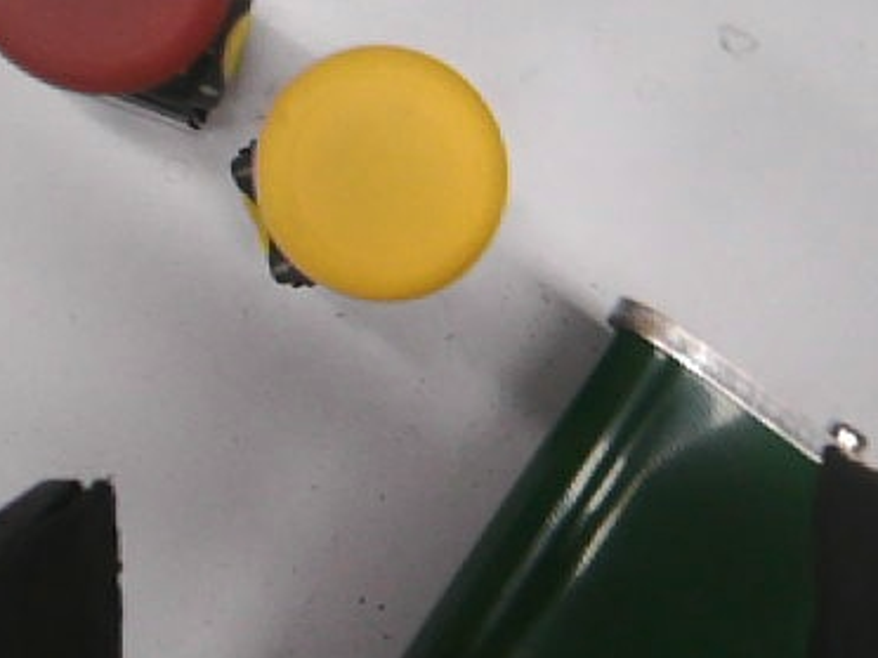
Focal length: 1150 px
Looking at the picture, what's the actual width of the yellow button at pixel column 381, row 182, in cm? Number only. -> 3.8
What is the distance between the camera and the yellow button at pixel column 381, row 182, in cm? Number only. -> 17.4
